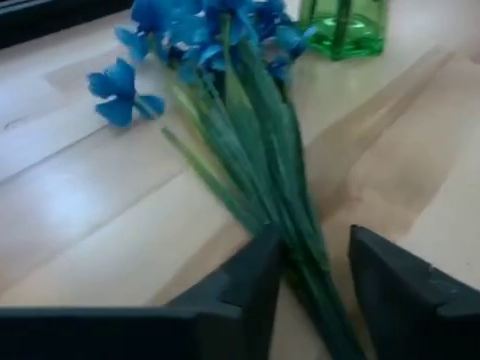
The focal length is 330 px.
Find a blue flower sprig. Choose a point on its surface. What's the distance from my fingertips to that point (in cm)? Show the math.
Where the fingertips would meet: at (316, 239), depth ≈ 11.0 cm
Blue flower sprig: at (111, 84), depth ≈ 14.5 cm
Forward = object depth - fingertip depth = 14.5 - 11.0 = 3.5 cm
Right of the fingertips ≈ -8.9 cm
Down from the fingertips ≈ -6.4 cm
Straight-line distance = √(forward² + right² + down²) = √(3.5² + (-8.9)² + (-6.4)²) = 11.5 cm
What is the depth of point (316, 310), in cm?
9.4
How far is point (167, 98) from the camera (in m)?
0.163
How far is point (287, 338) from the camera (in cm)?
9.1
